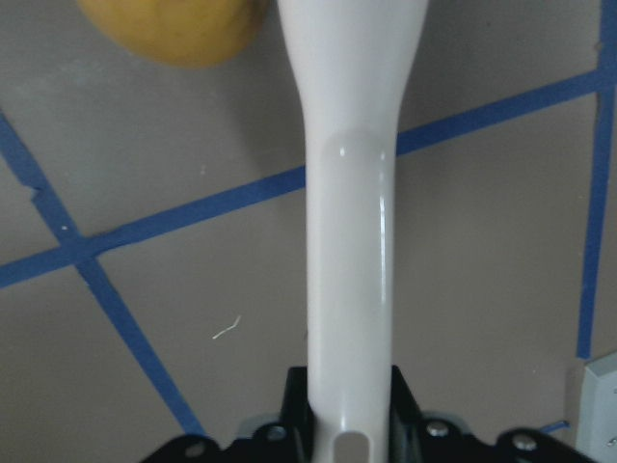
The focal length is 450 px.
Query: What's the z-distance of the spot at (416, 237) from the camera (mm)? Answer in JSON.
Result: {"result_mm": 221}
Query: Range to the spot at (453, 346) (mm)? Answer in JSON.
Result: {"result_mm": 263}
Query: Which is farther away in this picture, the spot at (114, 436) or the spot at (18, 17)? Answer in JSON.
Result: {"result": "spot at (114, 436)"}
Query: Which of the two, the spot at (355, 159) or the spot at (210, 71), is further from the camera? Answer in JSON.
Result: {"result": "spot at (210, 71)"}
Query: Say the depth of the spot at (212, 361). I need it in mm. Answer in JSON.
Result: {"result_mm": 232}
